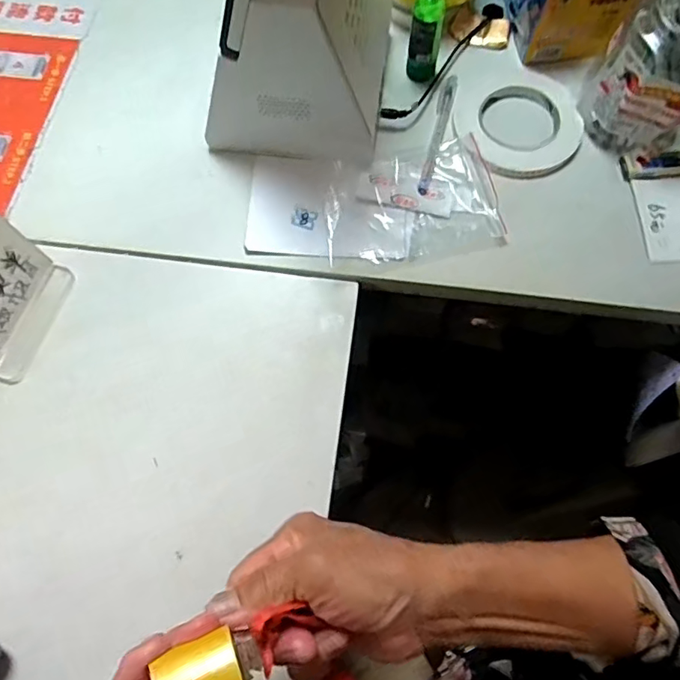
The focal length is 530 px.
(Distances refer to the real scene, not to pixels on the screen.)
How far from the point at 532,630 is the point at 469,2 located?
0.605 metres

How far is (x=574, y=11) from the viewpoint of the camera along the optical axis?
1.707 ft

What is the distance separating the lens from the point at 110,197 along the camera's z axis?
518mm

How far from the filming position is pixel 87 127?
54.2 centimetres

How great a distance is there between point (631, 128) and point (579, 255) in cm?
12.6

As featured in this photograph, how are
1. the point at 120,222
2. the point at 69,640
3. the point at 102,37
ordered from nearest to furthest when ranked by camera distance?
the point at 69,640 < the point at 120,222 < the point at 102,37

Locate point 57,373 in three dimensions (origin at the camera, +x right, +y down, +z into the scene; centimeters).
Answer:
(-23.9, 2.8, 45.1)

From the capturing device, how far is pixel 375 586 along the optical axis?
0.240 metres

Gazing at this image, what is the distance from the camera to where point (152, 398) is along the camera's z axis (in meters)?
0.449

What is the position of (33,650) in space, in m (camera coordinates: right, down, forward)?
(-0.216, 0.218, 0.375)

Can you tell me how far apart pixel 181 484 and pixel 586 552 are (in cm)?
29.3

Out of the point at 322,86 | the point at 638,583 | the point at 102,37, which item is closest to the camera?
the point at 638,583

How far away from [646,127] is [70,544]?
23.97 inches

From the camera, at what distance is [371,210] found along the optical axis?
494 mm

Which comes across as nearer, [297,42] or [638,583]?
[638,583]

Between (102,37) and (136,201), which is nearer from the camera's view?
(136,201)

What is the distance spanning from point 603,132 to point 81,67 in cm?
54.2

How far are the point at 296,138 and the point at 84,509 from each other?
36.4cm

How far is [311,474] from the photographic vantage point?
1.407 ft

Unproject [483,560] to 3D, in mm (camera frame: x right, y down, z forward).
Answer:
(71, 109, 263)

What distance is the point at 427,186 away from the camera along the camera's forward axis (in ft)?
1.660

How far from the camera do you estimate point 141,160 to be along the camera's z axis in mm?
531

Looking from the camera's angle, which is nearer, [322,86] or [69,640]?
[69,640]
